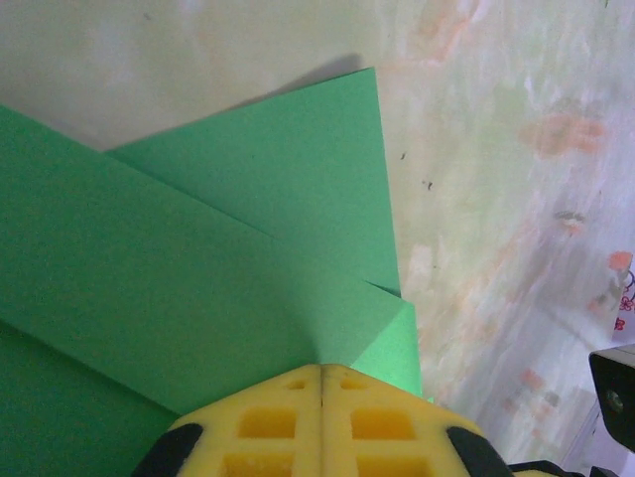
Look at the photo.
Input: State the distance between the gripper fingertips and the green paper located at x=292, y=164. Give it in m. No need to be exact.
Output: 0.05 metres
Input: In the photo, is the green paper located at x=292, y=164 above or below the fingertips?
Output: above
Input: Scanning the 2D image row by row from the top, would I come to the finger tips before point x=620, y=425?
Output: yes
